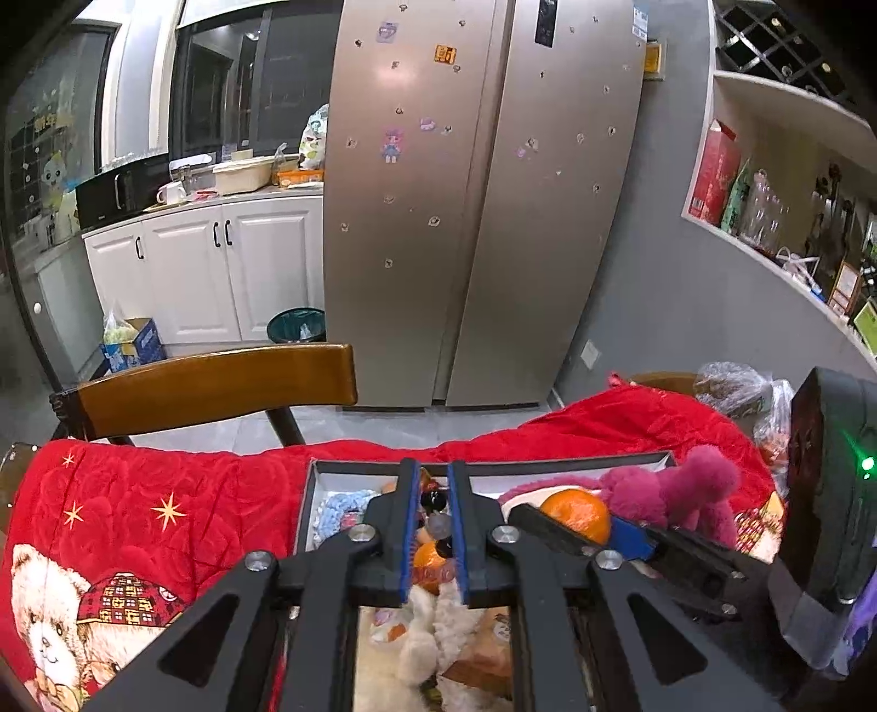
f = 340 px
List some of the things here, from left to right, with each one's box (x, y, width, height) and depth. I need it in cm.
1. wooden chair: [50, 343, 307, 103], 35.0 cm
2. green trash can: [266, 308, 60, 36], 133.2 cm
3. silver refrigerator: [323, 0, 324, 407], 74.3 cm
4. pink plush toy: [600, 445, 139, 103], 13.9 cm

